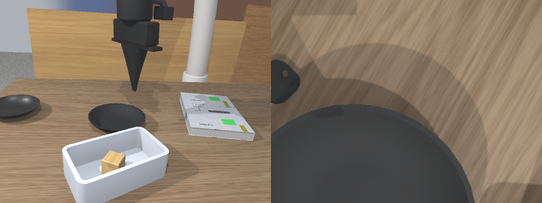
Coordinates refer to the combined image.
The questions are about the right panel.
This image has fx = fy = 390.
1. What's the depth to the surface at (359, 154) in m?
roughly 0.220m
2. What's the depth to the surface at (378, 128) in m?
roughly 0.210m
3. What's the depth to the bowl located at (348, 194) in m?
roughly 0.222m
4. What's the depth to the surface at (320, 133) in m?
roughly 0.210m
